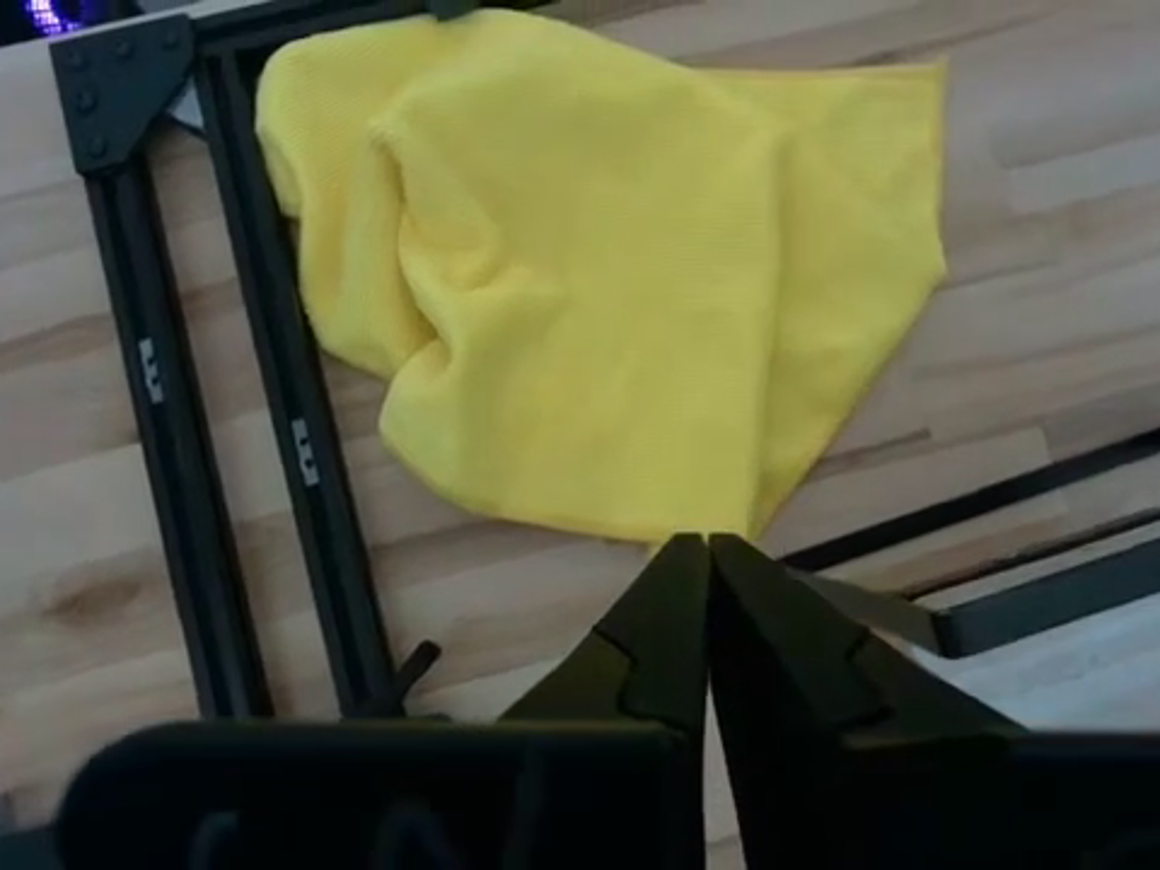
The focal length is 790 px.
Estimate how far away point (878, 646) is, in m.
0.07
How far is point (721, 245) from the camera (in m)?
0.34
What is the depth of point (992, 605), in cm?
16.7
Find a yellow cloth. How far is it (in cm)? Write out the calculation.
Pixel: (622, 250)
Edge pixels: (301, 241), (912, 318)
Span in pixels = √((912 - 301)² + (318 - 241)²) = 616 px
True span ≈ 26.8 cm
Distance = focal length · true span / span in pixels = 790 · 26.8 / 616 = 34.4 cm
